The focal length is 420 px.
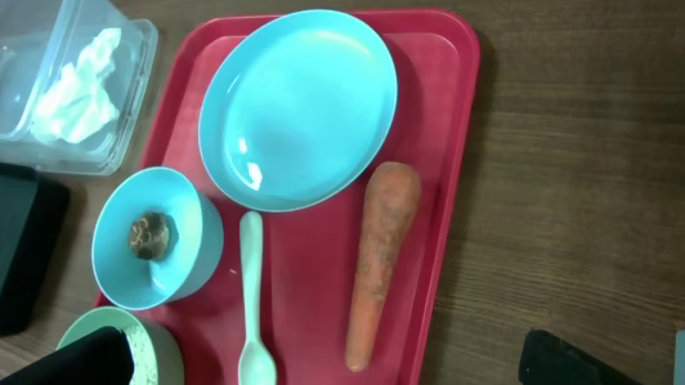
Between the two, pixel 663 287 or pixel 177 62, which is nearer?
pixel 663 287

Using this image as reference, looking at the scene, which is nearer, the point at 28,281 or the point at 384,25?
the point at 384,25

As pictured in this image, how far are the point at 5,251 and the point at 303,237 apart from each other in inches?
14.96

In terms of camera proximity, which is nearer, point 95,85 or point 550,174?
point 550,174

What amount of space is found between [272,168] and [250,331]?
0.451 feet

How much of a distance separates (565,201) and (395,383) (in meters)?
0.167

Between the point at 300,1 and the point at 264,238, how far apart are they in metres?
0.235

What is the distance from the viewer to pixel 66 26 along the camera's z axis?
0.370 m

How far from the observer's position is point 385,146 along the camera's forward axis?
336 mm

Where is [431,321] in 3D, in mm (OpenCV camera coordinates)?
(61, 89, 291)

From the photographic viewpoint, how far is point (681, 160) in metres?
0.268

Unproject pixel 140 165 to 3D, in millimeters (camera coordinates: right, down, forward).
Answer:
(-201, -27, 406)

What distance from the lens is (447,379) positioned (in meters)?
0.278

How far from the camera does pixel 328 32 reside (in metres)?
0.375

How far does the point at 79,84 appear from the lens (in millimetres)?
447

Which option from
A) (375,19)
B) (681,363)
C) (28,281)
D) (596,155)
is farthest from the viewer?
(28,281)

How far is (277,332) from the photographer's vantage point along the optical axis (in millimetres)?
324

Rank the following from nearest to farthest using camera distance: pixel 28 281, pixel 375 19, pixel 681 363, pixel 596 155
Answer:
pixel 681 363 → pixel 596 155 → pixel 375 19 → pixel 28 281

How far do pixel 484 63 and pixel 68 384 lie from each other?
0.330 meters

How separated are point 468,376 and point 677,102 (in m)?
0.223

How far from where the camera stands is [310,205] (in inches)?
12.84

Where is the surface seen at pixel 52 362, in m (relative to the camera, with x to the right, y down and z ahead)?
(-0.051, 0.030, 0.070)

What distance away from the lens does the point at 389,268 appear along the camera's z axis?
0.287 metres
